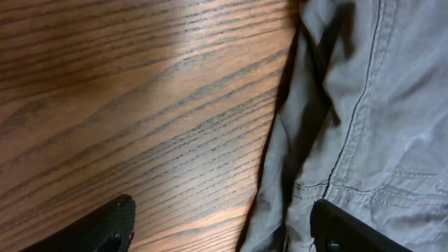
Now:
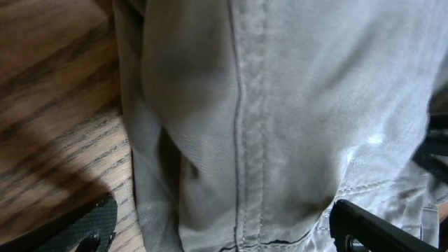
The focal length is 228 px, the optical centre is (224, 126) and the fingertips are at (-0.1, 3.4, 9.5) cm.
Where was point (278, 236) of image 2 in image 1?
[354, 183]
